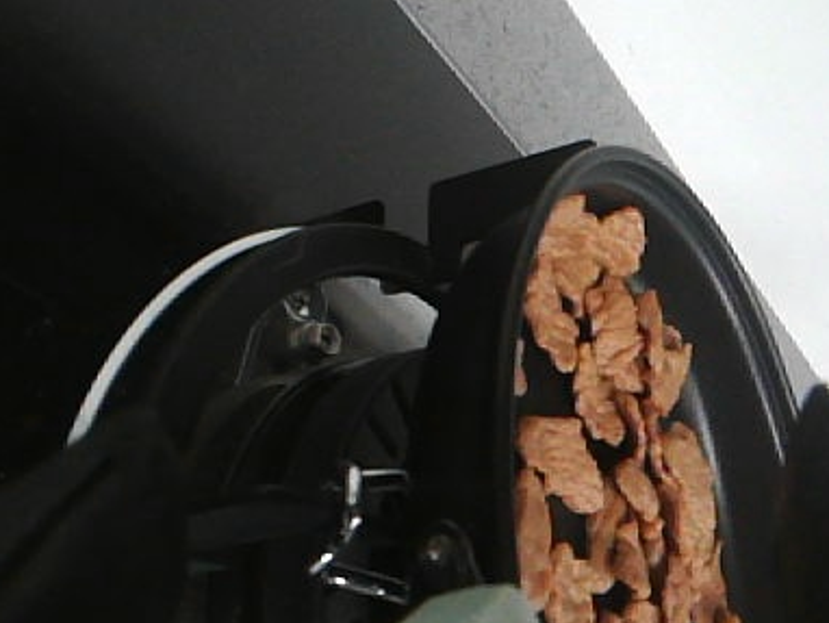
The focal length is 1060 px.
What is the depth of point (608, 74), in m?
0.474
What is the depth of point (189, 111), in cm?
24.3
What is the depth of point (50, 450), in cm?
19.3
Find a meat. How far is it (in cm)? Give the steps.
Pixel: (550, 441)
Opposite edges: (541, 417), (581, 514)
Span in pixels = √((581 - 541)² + (514 - 417)²) = 105 px
Actual span ≈ 2.2 cm
Depth = focal length · actual span / span in pixels = 1060 · 2.2 / 105 = 22.2 cm
